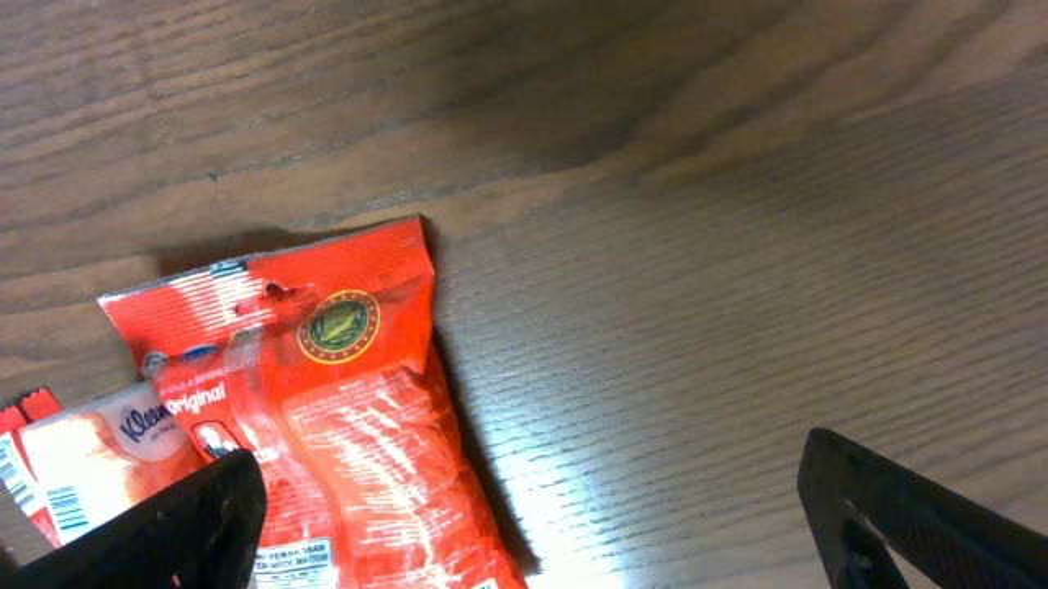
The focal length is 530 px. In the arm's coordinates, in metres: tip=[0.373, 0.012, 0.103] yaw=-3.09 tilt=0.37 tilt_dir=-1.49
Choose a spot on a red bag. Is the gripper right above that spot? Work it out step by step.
Red bag: pixel (279, 337)
Spot straight below the gripper: (524, 365)
Error right in the image ≈ -0.084 m
Error up in the image ≈ 0.014 m
Image right, in the arm's axes = (cos(yaw), sin(yaw)) = (cos(-3.09), sin(-3.09)) = (-0.999, -0.052)
Image up, in the arm's axes = (-sin(yaw), cos(yaw)) = (0.052, -0.999)
Move = error right × image right + error up × image up = -0.084 × (-0.999, -0.052) + 0.014 × (0.052, -0.999) = (0.085, -0.010) m
Goal = tip + move = (0.373, 0.012) + (0.085, -0.010) = (0.458, 0.002) m
Length of the move = √(0.085² + (-0.010)²) = 0.086 m
Lined up (within 0.02 m)? 0.086 ≥ 0.02, so no
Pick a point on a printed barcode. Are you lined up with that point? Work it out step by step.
Printed barcode: pixel (71, 517)
Spot straight below the gripper: (524, 365)
Error right in the image ≈ -0.137 m
Error up in the image ≈ -0.038 m
Image right, in the arm's axes = (cos(yaw), sin(yaw)) = (cos(-3.09), sin(-3.09)) = (-0.999, -0.052)
Image up, in the arm's axes = (-sin(yaw), cos(yaw)) = (0.052, -0.999)
Move = error right × image right + error up × image up = -0.137 × (-0.999, -0.052) + (-0.038) × (0.052, -0.999) = (0.135, 0.045) m
Goal = tip + move = (0.373, 0.012) + (0.135, 0.045) = (0.508, 0.057) m
Length of the move = √(0.135² + 0.045²) = 0.142 m
Lined up (within 0.02 m)? 0.142 ≥ 0.02, so no
